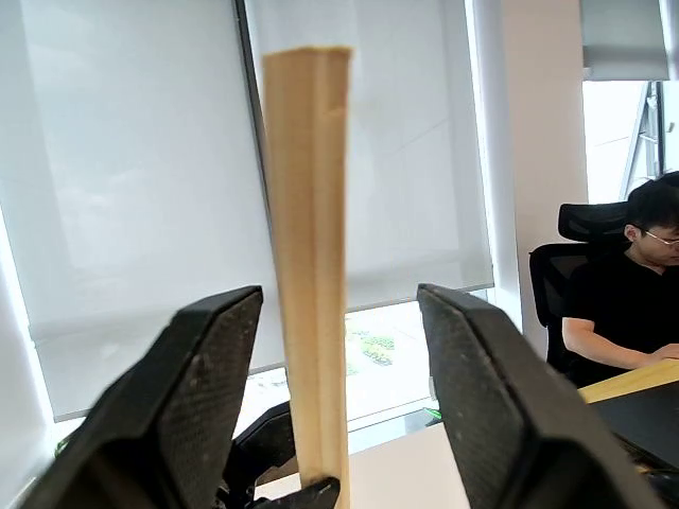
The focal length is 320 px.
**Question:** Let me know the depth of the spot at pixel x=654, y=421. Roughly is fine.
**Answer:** About 22 in from the camera.

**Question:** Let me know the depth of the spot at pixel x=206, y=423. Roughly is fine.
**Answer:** About 3 in from the camera.

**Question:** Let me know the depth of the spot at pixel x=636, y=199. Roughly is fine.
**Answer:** About 40 in from the camera.

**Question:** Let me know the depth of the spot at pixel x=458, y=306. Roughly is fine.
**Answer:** About 3 in from the camera.

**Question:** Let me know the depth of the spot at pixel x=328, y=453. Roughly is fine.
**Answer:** About 6 in from the camera.

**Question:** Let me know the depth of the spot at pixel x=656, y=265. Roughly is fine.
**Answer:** About 40 in from the camera.

